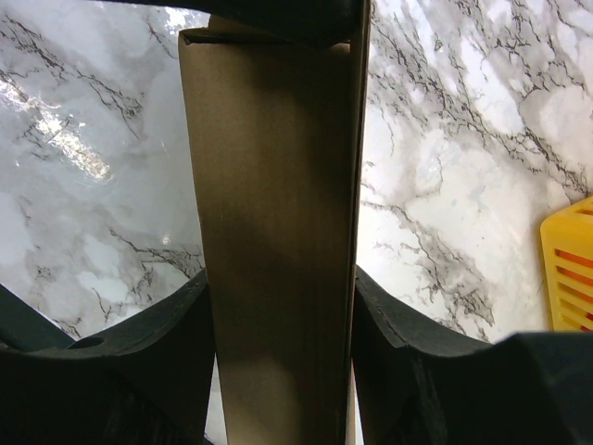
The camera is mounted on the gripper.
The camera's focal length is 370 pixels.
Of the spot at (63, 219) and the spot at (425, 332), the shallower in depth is the spot at (425, 332).
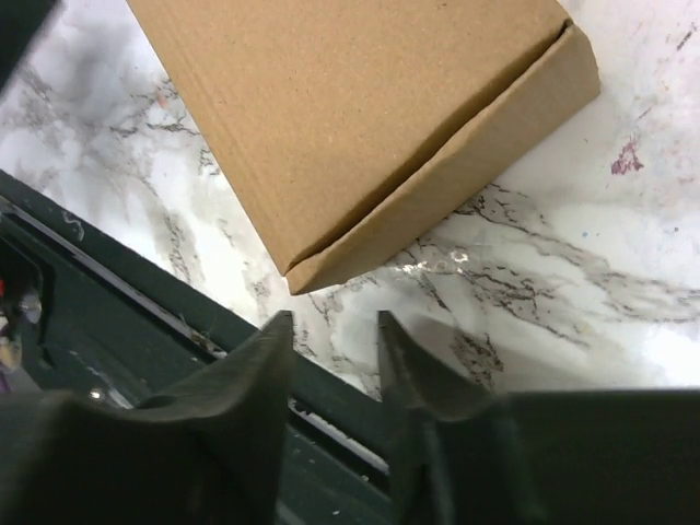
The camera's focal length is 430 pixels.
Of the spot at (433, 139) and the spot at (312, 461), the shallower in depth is the spot at (433, 139).
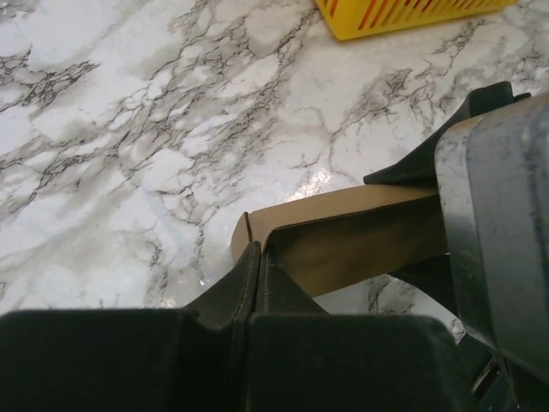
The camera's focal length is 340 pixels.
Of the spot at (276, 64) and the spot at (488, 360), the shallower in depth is the spot at (488, 360).
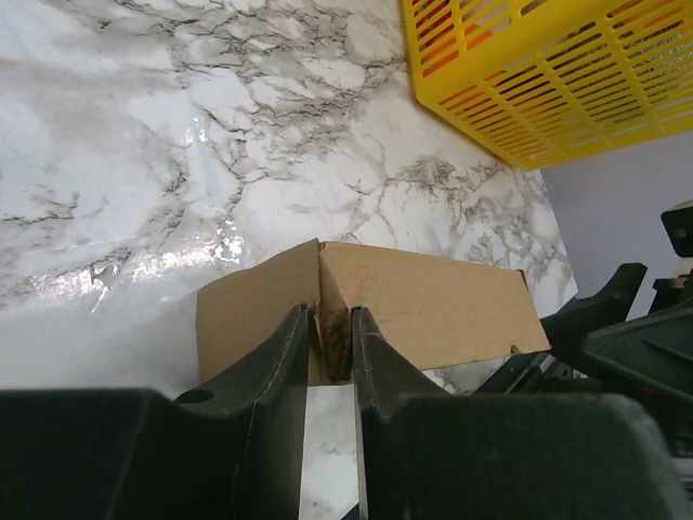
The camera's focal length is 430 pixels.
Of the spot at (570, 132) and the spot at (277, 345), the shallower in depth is the spot at (277, 345).
